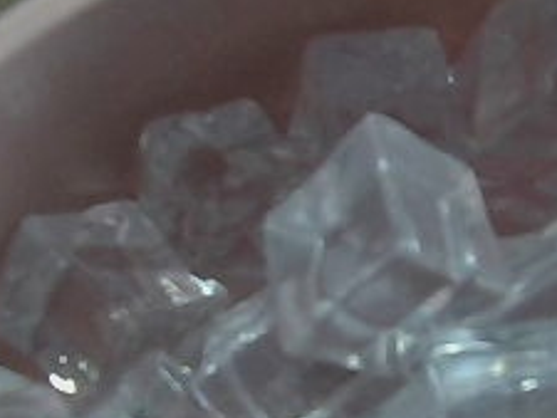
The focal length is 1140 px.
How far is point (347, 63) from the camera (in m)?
0.160
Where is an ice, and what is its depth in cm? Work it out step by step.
Location: (92, 290)
Opposite edges: (31, 356), (155, 229)
Size in the image = √((155 - 31)² + (356 - 229)²) = 177 px
Real size ≈ 2.5 cm
Depth = focal length · real size / size in the image = 1140 · 2.5 / 177 = 16.1 cm
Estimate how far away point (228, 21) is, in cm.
13.6
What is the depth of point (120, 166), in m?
0.162
